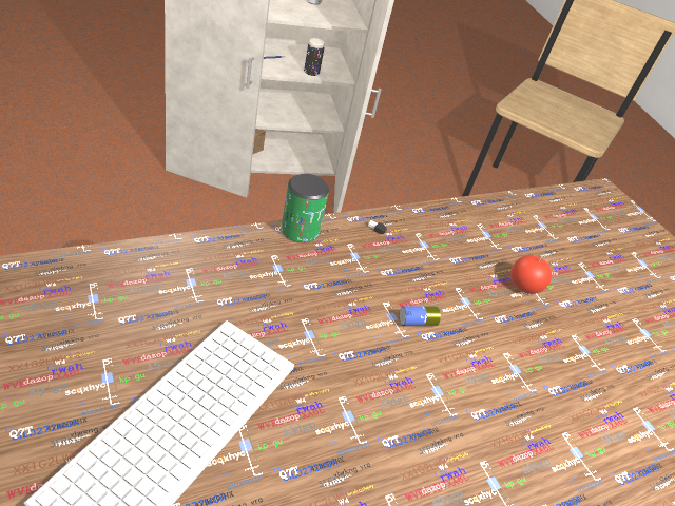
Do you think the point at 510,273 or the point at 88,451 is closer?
the point at 88,451

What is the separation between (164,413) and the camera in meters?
0.766

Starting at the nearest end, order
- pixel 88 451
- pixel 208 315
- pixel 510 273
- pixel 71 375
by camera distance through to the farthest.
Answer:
pixel 88 451 < pixel 71 375 < pixel 208 315 < pixel 510 273

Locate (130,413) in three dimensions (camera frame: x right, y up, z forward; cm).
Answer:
(-27.0, -20.9, 75.4)

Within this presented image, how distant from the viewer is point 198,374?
817mm

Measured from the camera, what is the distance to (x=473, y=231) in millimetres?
1215

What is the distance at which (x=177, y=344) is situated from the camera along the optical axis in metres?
0.868

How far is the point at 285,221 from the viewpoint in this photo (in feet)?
3.510

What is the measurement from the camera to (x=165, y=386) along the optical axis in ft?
2.601

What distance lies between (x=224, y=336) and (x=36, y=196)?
5.148ft

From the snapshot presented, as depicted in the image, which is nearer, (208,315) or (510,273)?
(208,315)

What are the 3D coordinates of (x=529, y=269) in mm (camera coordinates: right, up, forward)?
(347, -30, 1063)

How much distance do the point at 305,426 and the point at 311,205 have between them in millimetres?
389

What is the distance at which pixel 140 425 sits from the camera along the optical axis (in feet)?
2.444

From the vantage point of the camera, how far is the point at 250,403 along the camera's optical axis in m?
0.803

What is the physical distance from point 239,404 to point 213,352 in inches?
3.79

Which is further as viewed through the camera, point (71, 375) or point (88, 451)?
point (71, 375)

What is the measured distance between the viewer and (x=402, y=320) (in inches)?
38.48

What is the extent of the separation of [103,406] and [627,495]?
73.3 centimetres

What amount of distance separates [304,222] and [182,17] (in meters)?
1.217

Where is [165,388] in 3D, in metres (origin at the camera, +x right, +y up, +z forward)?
(-0.235, -0.185, 0.790)

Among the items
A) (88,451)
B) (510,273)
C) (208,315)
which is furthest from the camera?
(510,273)

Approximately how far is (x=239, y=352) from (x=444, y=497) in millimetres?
345
